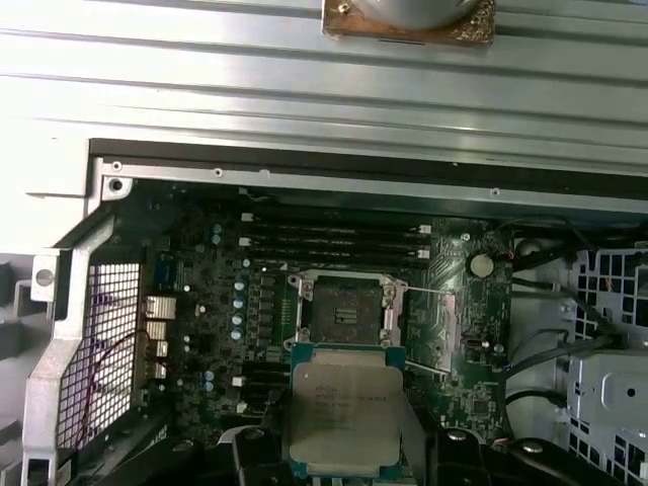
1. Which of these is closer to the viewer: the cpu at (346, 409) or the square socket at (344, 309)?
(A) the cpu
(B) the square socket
(A)
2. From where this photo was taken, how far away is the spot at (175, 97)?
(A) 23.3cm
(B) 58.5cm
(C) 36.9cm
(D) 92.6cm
(C)
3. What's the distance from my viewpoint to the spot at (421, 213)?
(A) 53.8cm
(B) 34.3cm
(B)
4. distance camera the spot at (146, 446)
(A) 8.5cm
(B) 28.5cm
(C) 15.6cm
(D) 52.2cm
(B)
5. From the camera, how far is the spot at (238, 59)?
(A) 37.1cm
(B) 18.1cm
(A)
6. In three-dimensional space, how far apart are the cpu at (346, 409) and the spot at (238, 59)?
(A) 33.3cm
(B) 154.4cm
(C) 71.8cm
(A)
